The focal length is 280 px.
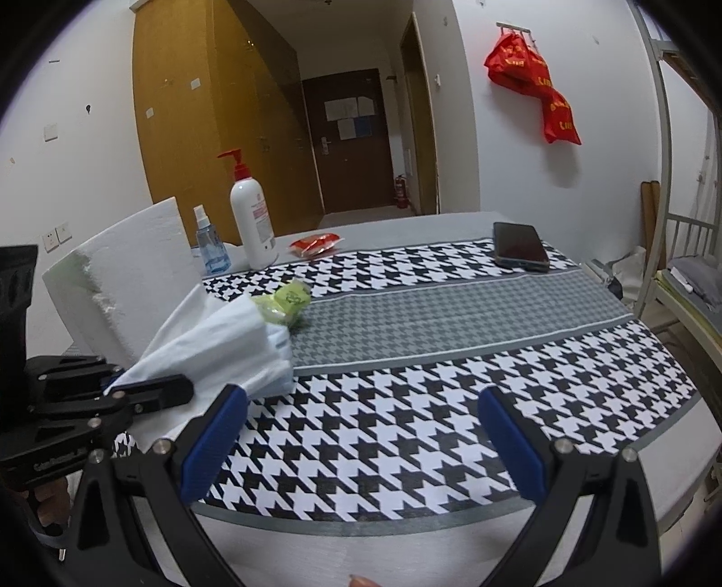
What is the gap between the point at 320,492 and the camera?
0.13 m

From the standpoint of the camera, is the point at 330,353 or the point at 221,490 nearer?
the point at 221,490

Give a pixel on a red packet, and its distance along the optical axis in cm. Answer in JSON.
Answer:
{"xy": [316, 244], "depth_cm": 41.7}

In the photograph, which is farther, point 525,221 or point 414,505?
point 525,221

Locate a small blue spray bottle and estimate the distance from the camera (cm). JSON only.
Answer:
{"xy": [210, 246], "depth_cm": 43.5}

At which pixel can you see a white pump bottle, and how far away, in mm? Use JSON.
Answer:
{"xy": [252, 221], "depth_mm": 382}

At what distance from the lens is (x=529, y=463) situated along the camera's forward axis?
0.06m

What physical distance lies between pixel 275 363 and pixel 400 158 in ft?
12.71

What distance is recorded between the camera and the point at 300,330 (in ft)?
0.88

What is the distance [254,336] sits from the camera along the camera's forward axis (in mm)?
159

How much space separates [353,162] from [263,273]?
360.0 cm

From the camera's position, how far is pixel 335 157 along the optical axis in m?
3.41

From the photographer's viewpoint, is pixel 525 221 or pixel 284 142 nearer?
pixel 525 221

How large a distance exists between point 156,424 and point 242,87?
204.0 centimetres

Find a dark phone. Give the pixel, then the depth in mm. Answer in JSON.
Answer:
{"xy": [519, 246], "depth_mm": 337}

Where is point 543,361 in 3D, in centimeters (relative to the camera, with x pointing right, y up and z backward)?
(14.5, -4.3, -18.4)

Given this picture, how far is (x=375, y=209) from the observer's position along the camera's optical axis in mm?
3672

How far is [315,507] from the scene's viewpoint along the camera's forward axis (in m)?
0.12

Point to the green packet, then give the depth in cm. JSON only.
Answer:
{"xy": [284, 300], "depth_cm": 24.8}

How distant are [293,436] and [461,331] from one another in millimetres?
163

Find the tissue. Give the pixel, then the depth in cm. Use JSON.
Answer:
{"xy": [217, 343], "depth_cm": 14.6}

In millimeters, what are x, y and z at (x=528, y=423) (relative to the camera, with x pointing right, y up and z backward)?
(57, -40, -76)

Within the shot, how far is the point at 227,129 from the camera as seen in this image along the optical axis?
1.19m
